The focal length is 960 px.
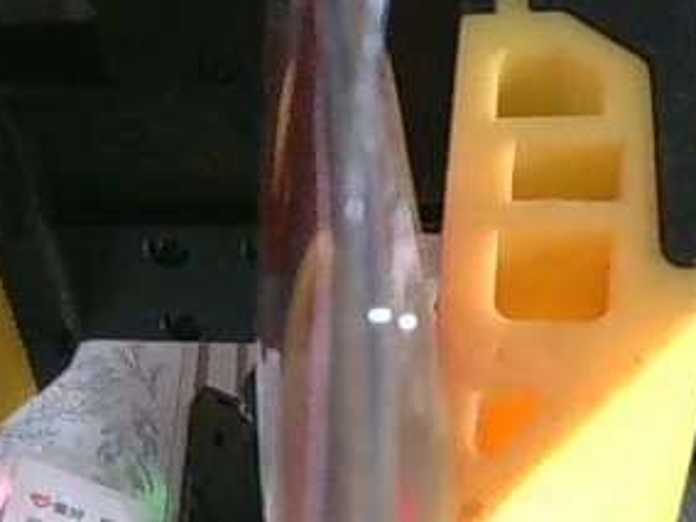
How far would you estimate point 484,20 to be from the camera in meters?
0.106

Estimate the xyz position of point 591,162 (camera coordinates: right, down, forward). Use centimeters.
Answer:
(2.3, -0.9, 9.4)

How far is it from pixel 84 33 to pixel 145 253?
34 millimetres

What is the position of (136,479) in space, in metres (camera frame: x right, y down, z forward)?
(-0.117, 0.120, 0.513)

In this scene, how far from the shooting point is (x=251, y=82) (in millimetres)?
135

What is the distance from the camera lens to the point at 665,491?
0.293 feet

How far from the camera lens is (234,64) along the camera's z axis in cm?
13.4

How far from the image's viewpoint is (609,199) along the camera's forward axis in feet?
0.313

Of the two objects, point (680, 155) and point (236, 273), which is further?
point (236, 273)

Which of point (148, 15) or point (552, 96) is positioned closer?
point (552, 96)

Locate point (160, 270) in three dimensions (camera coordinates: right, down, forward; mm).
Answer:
(-30, 2, 152)

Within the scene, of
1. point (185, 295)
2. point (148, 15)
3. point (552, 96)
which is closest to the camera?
point (552, 96)

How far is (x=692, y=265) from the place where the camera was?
3.30 inches

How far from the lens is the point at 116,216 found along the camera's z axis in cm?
15.0

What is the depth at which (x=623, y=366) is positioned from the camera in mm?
79

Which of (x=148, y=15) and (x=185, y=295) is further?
(x=185, y=295)

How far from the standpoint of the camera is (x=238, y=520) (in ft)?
1.644

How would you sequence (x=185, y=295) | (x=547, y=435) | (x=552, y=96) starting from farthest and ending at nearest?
1. (x=185, y=295)
2. (x=552, y=96)
3. (x=547, y=435)

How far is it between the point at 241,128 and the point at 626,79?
0.195 feet

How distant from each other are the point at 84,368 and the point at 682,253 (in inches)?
20.07

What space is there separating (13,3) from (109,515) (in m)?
0.382
